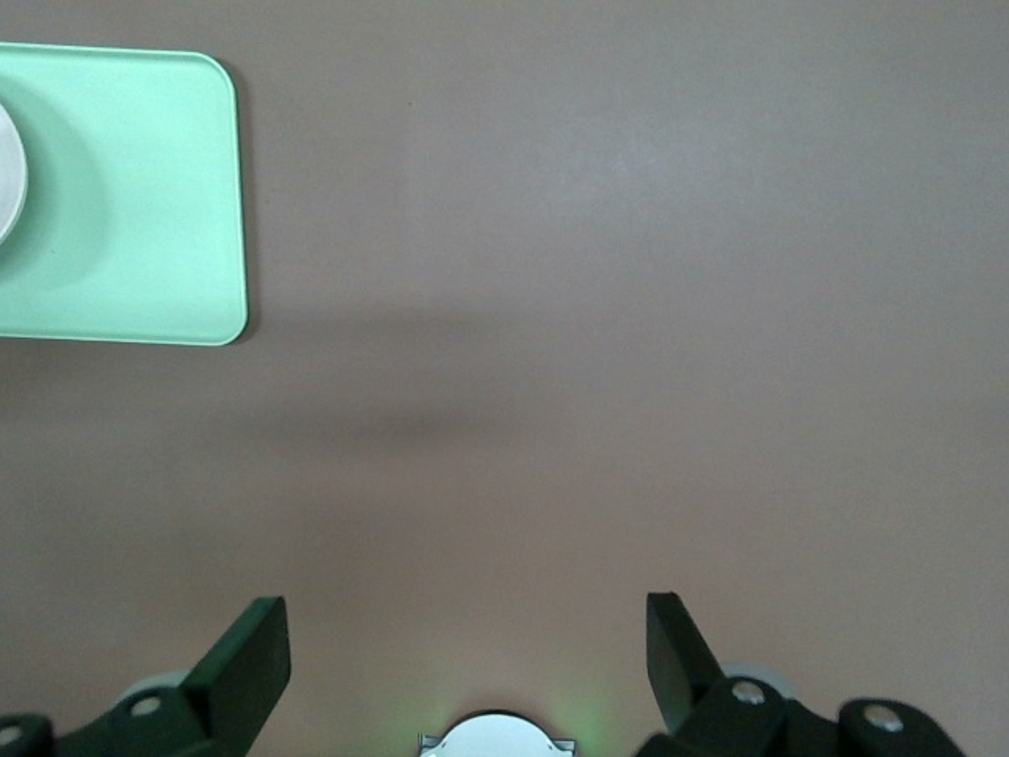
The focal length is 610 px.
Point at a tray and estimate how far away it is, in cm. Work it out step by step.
Position in the image: (123, 251)
Edge pixels: (123, 49), (123, 339)
Apparent span = 339 - 49 = 290 px
Physical span: about 26.8 cm
Distance from the camera = focal length * physical span / apparent span = 610 * 26.8 / 290 = 56.4 cm
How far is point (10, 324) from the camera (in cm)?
60.7
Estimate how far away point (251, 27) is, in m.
0.539
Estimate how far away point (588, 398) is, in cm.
61.2
